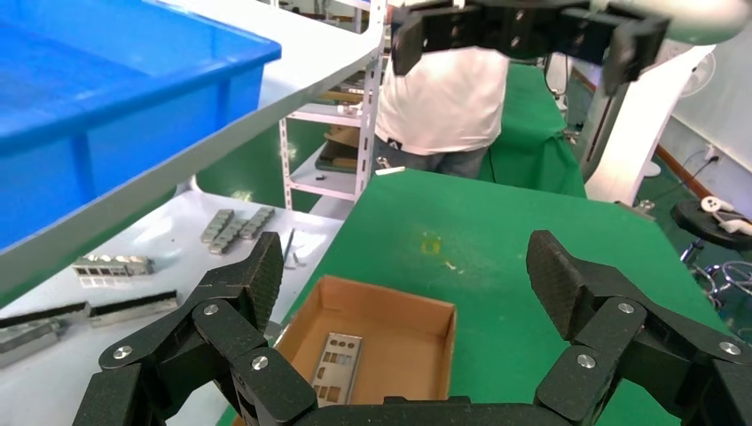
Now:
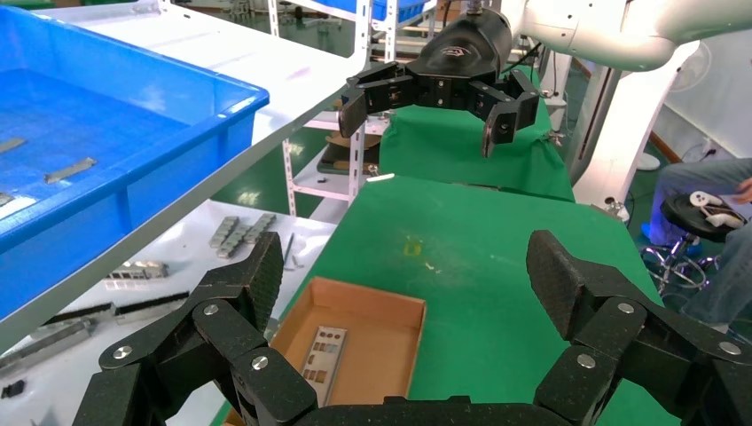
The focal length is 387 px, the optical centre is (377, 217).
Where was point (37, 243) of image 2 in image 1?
out of view
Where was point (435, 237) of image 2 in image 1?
[455, 234]
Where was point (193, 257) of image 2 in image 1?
[182, 253]
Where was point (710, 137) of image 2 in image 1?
[713, 143]
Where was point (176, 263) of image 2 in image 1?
[162, 258]
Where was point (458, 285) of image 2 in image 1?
[484, 287]
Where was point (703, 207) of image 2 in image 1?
[715, 212]
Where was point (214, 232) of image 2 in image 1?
[206, 226]
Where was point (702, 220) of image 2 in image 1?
[715, 226]
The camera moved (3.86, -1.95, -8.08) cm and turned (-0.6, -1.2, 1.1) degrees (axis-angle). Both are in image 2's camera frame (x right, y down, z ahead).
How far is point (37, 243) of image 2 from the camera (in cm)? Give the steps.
Match in image 1: out of view, so can't triangulate
Depth ≈ 22.8 cm
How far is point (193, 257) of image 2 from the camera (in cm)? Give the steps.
Match in image 1: (182, 253)
Lens distortion: small
With the camera's turn undone = (182, 253) rotated by (0.6, 1.2, -1.1) degrees = (193, 252)
Parallax in y = 252 - 257 = -5 px, too small to triangulate
Depth ≈ 88.1 cm
